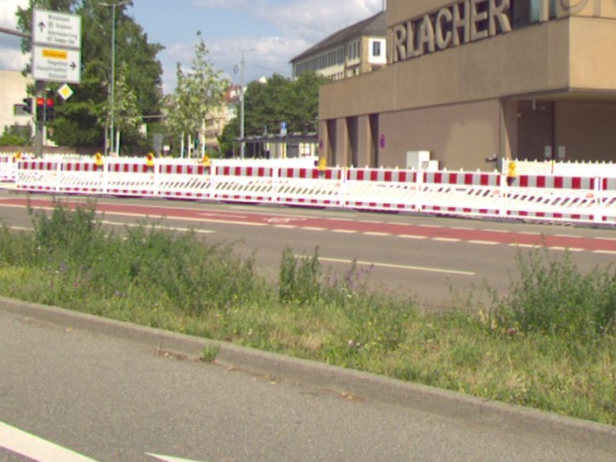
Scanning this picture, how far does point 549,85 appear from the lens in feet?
73.2

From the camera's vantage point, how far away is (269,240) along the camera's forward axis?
14.7 m

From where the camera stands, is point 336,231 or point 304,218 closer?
point 336,231

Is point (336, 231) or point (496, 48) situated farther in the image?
point (496, 48)

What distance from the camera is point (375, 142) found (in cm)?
3590

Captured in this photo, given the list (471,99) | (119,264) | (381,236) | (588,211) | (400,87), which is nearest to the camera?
(119,264)

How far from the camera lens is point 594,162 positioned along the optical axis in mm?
25754

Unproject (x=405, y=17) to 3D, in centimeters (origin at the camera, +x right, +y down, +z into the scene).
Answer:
(364, -767, 3153)

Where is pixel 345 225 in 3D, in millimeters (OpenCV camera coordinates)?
(749, -120, 17252)

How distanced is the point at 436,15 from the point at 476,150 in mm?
5701

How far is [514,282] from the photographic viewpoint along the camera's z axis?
10232mm

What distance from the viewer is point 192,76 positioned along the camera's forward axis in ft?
110

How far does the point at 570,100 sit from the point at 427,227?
9303 mm

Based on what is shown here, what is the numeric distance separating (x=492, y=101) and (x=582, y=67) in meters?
4.13

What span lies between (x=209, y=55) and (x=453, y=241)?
21309mm

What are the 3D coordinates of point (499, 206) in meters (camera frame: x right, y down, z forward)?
(4.98, -0.61, 22.51)

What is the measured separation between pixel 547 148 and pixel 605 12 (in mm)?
4959

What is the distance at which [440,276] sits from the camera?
1063 cm

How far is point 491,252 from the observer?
1302cm

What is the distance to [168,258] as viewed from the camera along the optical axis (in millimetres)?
8974

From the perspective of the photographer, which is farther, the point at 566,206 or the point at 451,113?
the point at 451,113

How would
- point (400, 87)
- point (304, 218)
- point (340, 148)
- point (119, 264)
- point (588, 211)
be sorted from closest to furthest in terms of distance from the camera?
point (119, 264) → point (304, 218) → point (588, 211) → point (400, 87) → point (340, 148)

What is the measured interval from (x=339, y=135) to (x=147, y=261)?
3062 cm
